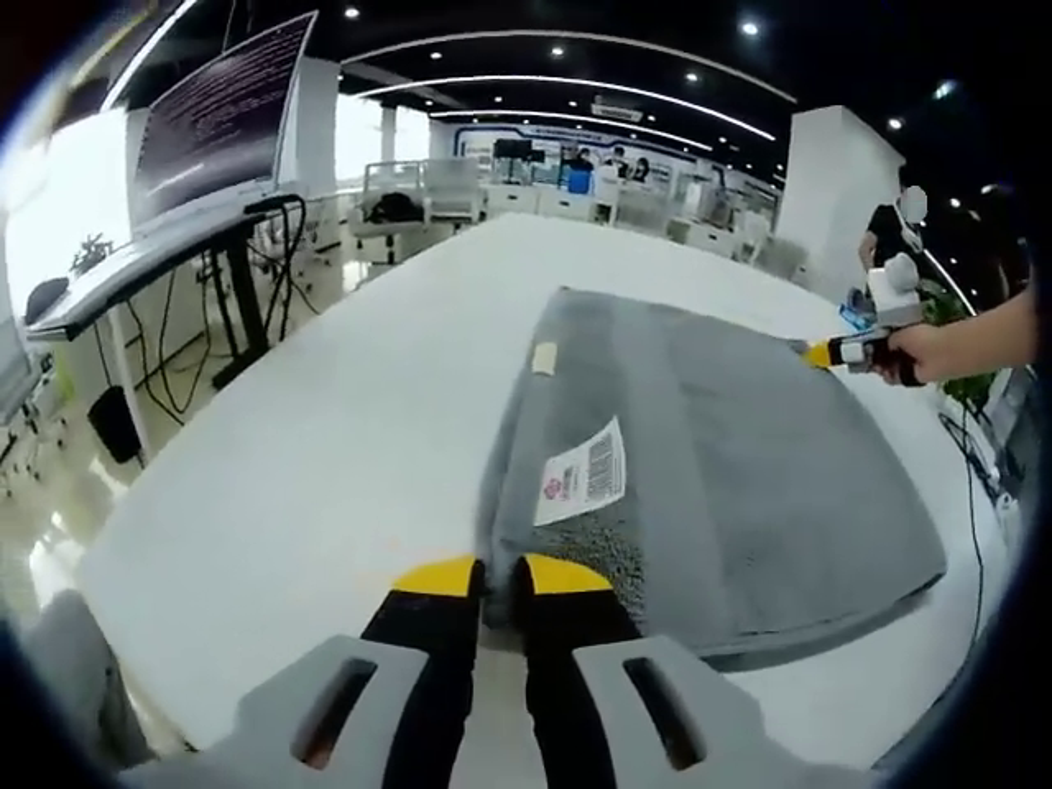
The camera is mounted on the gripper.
How wide does the white label @ <582, 480> measure?
[A] 4.4 centimetres
[B] 7.4 centimetres
=> A
